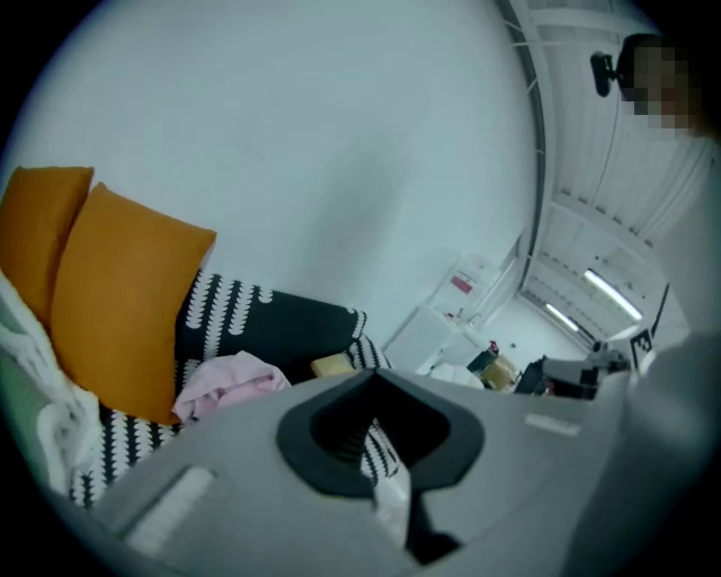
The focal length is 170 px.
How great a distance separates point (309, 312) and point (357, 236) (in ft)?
1.175

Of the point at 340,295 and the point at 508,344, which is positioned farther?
the point at 508,344

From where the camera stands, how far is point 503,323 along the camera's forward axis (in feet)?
16.885

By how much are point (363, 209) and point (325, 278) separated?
307 mm

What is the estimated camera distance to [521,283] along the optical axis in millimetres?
4382

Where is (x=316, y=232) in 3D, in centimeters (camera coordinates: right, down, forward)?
(-16.7, -18.8, 54.9)

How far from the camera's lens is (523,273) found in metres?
3.664

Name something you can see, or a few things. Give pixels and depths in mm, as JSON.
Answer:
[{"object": "cloth", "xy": [231, 382], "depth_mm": 355}]

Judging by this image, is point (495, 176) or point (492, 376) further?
point (492, 376)

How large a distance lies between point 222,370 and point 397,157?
2.900 feet

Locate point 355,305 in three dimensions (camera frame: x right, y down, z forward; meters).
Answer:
(-0.050, 0.089, 0.849)

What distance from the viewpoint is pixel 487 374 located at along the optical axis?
3.072 metres

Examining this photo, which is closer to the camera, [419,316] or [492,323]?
[419,316]

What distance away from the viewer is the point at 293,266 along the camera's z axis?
0.571m

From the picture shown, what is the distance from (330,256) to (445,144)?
2.302ft

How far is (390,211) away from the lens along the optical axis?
64.9 centimetres

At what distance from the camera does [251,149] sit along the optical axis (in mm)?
316

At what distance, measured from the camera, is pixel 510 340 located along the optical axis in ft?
15.918
